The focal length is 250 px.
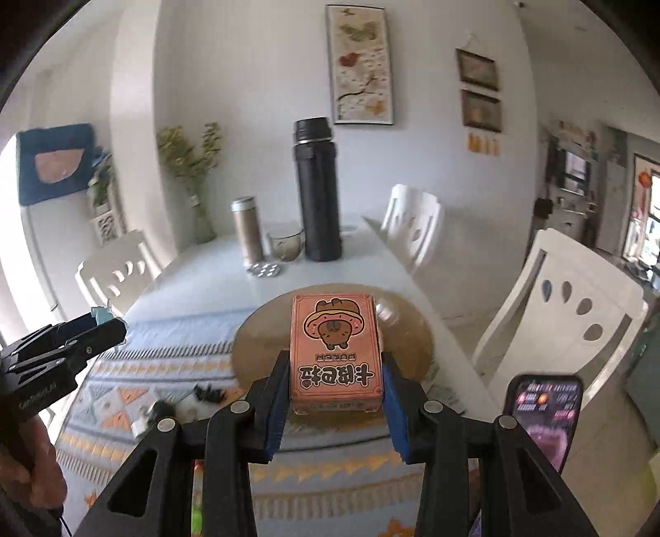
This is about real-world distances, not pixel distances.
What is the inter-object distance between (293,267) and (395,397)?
62.0cm

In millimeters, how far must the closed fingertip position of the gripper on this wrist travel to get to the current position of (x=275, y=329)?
282

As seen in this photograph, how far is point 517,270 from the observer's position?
4.483 ft

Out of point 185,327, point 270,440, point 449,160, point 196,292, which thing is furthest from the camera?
point 449,160

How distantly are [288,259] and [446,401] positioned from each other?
55.3 centimetres

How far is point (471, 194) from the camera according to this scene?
108.4 centimetres

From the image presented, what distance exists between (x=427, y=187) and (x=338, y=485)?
3.859 ft

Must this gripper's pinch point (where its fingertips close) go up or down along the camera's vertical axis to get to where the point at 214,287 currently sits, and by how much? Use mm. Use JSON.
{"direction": "up", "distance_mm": 52}

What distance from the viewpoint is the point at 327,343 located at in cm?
11.3

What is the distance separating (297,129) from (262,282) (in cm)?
39.8

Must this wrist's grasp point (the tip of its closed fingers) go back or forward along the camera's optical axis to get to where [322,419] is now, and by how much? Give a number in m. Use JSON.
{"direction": "forward", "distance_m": 0.095}

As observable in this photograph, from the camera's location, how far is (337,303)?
4.93 inches

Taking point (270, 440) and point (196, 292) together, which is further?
point (196, 292)

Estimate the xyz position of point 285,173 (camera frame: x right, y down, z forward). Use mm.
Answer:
(-194, -491, 949)

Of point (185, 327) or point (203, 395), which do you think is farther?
point (185, 327)

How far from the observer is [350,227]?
3.135 feet

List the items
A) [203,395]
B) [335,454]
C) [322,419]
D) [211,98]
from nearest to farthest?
[322,419] < [335,454] < [203,395] < [211,98]

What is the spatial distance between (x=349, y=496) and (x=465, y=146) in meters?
1.34

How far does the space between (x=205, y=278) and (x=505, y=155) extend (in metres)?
1.49

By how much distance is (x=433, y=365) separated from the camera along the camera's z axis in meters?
0.35

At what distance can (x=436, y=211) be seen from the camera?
0.65 metres

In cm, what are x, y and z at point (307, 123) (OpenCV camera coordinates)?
(-6.2, -41.1, 51.3)

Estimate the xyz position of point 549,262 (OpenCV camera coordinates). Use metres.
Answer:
(0.523, -0.074, 0.445)

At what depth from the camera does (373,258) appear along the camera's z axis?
0.70m

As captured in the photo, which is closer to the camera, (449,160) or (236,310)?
(236,310)

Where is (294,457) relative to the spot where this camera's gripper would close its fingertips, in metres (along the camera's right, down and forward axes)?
(-0.045, 0.153, 0.119)

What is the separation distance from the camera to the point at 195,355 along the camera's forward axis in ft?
1.31
